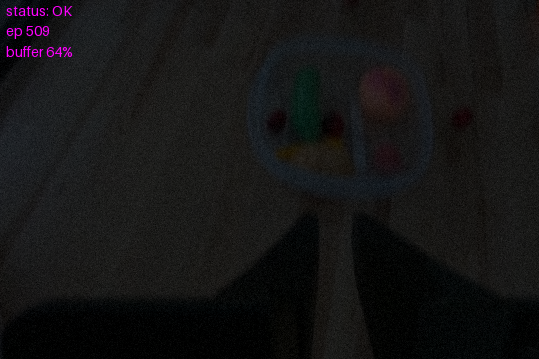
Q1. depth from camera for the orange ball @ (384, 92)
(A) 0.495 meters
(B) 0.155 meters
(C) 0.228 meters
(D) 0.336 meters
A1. D

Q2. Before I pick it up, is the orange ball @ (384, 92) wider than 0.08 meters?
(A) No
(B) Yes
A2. A

